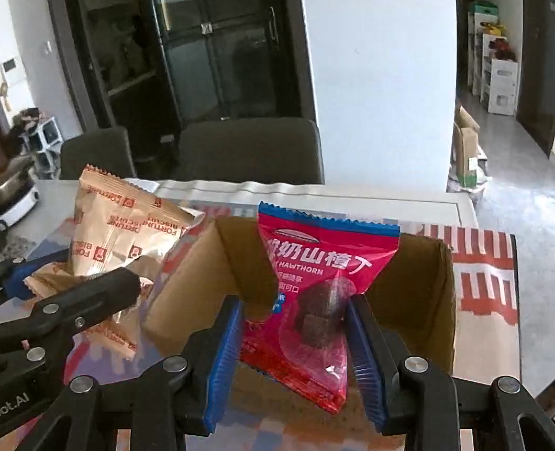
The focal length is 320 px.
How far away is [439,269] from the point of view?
0.261m

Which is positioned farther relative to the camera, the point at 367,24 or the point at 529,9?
the point at 529,9

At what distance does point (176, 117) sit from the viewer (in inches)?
66.41

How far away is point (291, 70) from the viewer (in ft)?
4.338

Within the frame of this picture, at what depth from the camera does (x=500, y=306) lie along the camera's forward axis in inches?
13.60

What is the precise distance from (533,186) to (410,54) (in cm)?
140.8

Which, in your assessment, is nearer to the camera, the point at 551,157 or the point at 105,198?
the point at 105,198

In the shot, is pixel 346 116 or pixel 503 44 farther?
pixel 503 44

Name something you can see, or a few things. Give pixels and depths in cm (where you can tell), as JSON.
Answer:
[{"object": "red hawthorn packet", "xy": [319, 289], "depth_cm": 11.0}, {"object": "open cardboard box", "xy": [430, 301]}]

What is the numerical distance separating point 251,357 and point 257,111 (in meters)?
1.558

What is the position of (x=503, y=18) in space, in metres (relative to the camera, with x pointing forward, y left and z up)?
(2.347, -2.460, 2.275)

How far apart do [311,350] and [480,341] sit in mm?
324

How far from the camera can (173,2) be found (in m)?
1.259

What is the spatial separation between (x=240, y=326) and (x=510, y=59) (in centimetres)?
369.0

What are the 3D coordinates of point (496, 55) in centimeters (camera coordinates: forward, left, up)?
(240.9, -222.3, 173.5)

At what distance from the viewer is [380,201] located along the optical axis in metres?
0.566

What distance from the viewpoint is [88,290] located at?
11.3 cm

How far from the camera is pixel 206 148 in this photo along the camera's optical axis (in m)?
0.756
